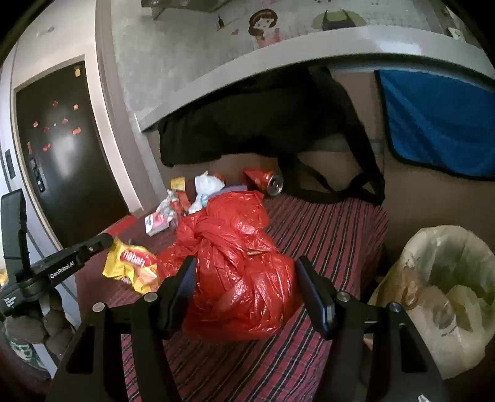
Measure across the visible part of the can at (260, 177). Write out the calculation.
Actual span ~ 9.8 cm
Edges: (245, 169), (282, 189)
Span in pixels = sqrt((282 - 245)**2 + (189 - 169)**2) = 42 px
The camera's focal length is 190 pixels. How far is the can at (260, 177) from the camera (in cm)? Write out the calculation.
Distance = focal length * actual span / span in pixels = 190 * 9.8 / 42 = 44.3 cm
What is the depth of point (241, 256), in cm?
10.6
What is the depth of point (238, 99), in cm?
38.9
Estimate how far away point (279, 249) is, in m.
0.287
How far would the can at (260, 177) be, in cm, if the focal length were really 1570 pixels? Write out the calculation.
Distance = focal length * actual span / span in pixels = 1570 * 9.8 / 42 = 366.3 cm
